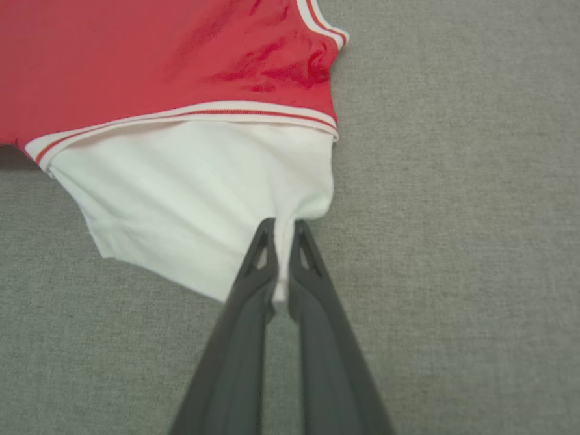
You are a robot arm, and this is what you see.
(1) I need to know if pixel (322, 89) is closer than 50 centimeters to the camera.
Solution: Yes
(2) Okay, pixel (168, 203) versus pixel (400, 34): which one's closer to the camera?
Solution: Pixel (168, 203)
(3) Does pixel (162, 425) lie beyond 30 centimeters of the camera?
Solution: No
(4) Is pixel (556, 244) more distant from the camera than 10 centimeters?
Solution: Yes
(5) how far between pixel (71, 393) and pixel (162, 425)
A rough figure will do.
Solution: About 5 centimeters
